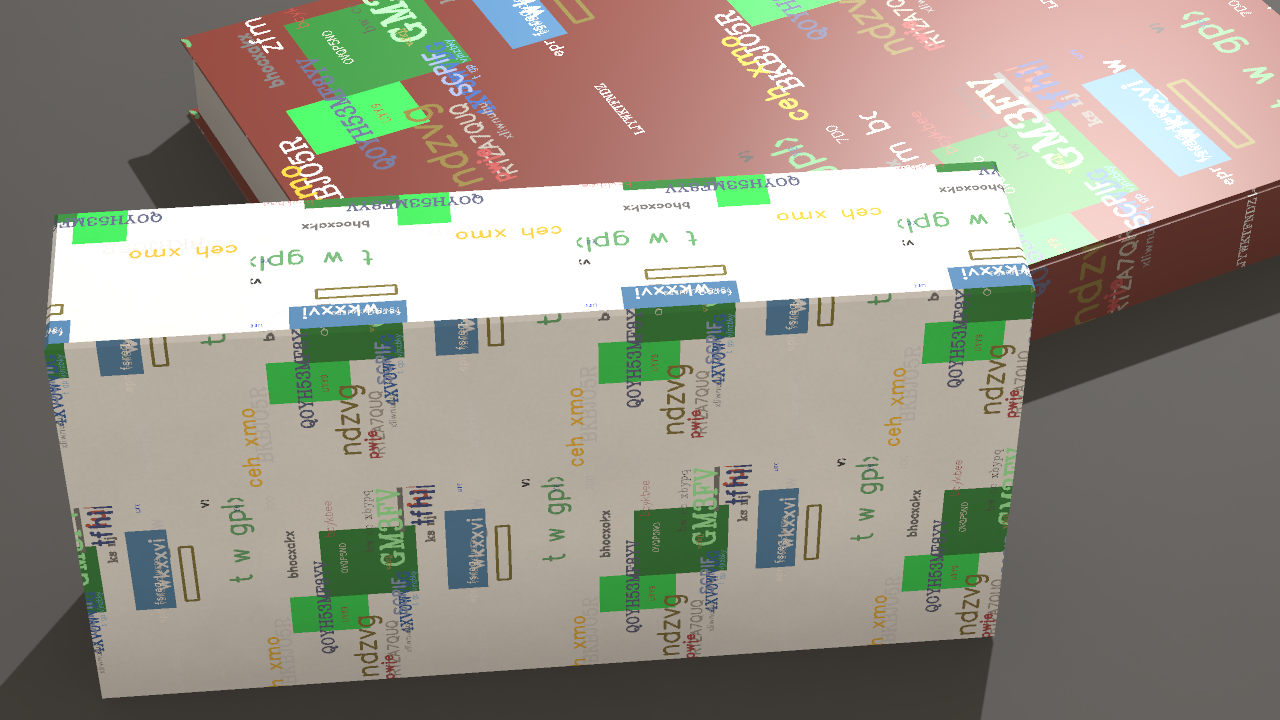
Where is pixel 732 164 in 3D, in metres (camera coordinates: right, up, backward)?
(0.021, 0.044, -0.672)

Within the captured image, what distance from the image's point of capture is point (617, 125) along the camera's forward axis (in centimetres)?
68.3

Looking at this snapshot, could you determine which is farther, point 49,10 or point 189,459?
point 49,10

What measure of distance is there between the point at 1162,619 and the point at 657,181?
0.14 meters

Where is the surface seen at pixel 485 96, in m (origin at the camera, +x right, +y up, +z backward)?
(-0.036, 0.061, -0.691)

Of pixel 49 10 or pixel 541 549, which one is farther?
pixel 49 10

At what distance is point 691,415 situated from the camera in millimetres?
544

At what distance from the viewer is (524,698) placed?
58.0 centimetres

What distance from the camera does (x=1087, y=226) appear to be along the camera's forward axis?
65.6 cm

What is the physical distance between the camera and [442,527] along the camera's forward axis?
0.56 meters

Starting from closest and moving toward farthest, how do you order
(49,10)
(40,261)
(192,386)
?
(192,386)
(40,261)
(49,10)

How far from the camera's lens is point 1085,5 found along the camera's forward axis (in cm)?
72.1

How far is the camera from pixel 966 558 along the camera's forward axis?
57.6 centimetres

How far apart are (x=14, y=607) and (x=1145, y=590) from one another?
0.747 feet

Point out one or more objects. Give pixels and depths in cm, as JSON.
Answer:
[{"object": "box", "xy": [538, 424], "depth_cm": 54.2}]

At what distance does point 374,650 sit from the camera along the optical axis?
0.58 meters

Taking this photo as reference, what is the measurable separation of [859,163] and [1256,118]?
0.309ft

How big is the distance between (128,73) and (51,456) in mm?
139
